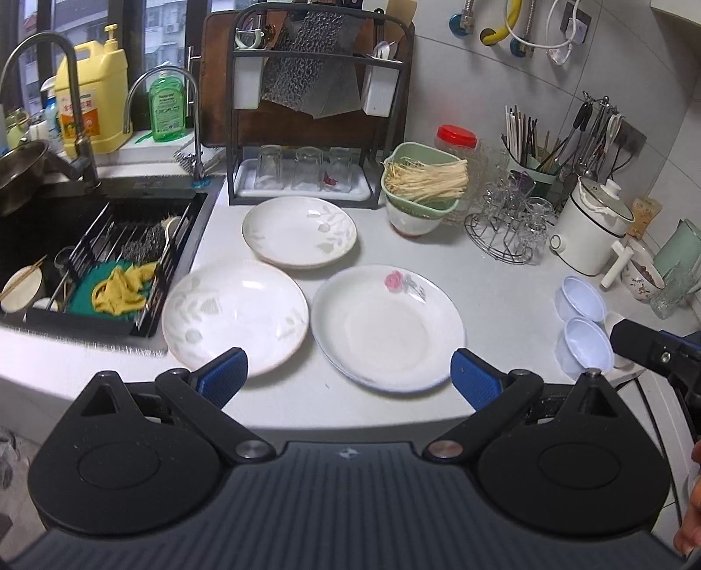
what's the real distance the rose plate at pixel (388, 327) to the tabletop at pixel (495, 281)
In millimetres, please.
Roughly 255 mm
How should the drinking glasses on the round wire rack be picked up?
Grip one glass at a time gently and lift it straight up so it doesn't knock against the others.
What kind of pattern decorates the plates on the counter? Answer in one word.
Floral
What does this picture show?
It shows a kitchen counter beside a dark sink, with white plates, glasses, utensils and other kitchenware on it, and a black gripper in the foreground.
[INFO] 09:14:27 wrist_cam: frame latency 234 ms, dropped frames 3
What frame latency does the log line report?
The log line reports a frame latency of 234 ms.
